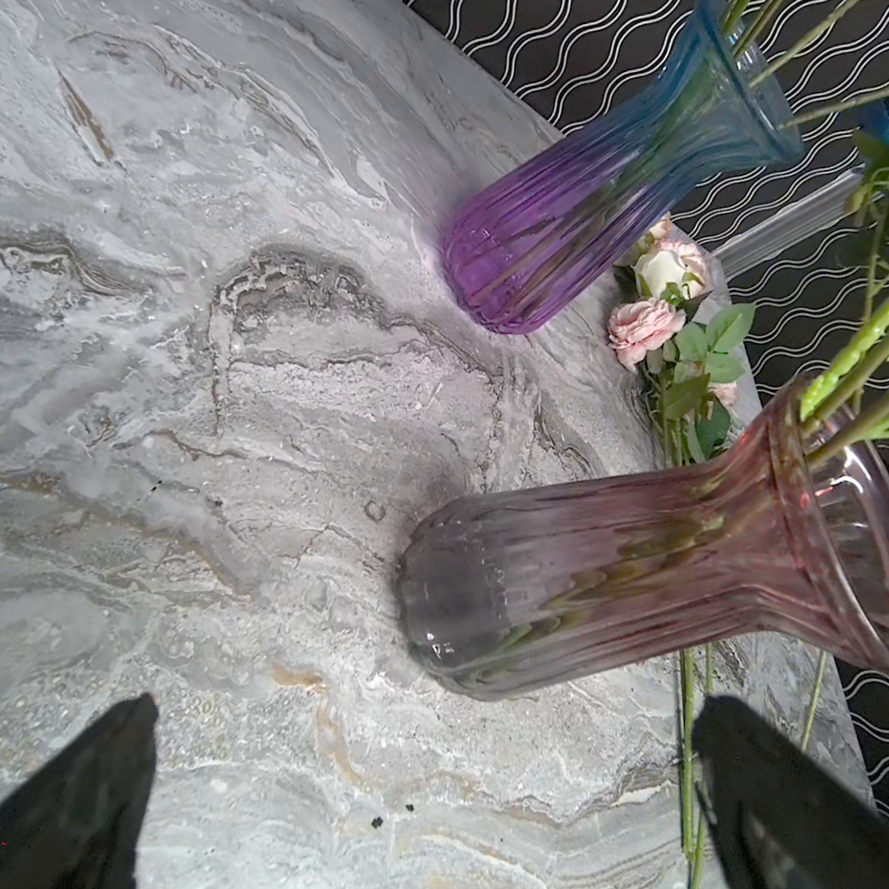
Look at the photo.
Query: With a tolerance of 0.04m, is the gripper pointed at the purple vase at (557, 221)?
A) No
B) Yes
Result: A) No
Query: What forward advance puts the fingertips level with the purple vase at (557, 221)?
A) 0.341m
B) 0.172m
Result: A) 0.341m
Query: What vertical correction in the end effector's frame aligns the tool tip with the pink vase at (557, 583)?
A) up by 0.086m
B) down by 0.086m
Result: B) down by 0.086m
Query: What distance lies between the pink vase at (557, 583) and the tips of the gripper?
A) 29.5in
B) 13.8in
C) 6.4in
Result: C) 6.4in
